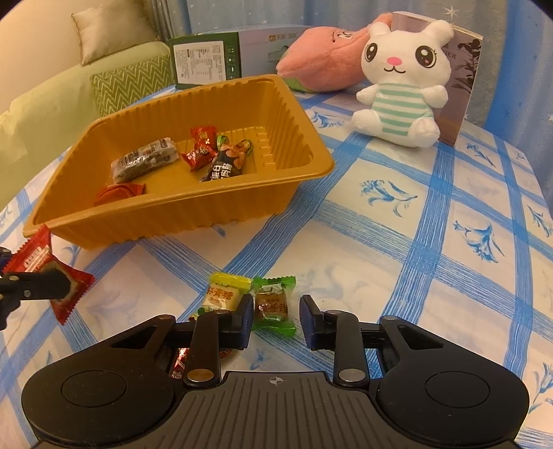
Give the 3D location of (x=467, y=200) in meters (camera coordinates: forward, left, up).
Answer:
(0.231, -0.216, 0.044)

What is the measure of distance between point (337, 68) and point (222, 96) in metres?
0.211

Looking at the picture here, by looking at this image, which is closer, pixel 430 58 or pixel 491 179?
pixel 430 58

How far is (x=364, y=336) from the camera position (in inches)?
3.31

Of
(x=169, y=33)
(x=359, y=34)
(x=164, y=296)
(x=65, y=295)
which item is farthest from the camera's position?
(x=169, y=33)

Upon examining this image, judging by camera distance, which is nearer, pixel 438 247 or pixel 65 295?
pixel 65 295

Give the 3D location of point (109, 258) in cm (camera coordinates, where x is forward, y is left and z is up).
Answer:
(20.5, 15.6, -1.8)

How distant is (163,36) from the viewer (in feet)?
3.277

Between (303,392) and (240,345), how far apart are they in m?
0.042

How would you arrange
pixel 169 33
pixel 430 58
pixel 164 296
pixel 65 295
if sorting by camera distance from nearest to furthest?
pixel 65 295 → pixel 164 296 → pixel 430 58 → pixel 169 33

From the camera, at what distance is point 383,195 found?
23.7cm

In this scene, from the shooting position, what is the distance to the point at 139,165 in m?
0.261

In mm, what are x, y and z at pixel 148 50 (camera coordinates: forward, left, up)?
(936, 652, 966)

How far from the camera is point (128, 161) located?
0.260 metres

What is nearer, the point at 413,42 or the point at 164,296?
the point at 164,296

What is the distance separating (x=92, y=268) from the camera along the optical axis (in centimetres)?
19.8

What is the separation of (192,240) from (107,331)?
0.107m

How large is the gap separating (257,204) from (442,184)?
21.3cm

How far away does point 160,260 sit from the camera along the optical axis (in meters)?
0.203

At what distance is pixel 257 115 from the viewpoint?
0.306 metres

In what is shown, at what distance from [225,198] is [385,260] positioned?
132 mm

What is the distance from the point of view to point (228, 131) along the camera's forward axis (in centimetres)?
31.5

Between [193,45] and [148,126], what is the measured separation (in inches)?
9.43
